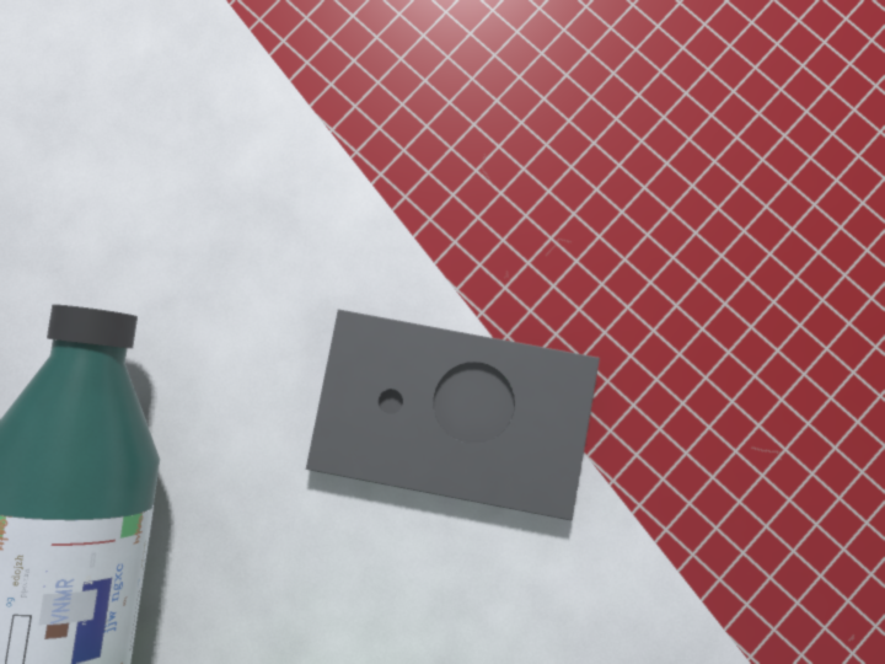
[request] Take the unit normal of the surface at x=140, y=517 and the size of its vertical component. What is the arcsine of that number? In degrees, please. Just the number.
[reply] 5
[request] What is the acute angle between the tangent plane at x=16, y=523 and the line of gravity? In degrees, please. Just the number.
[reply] 88
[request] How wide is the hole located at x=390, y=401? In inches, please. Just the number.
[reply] 0.4
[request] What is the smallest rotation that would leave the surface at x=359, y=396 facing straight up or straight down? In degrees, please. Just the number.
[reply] 0
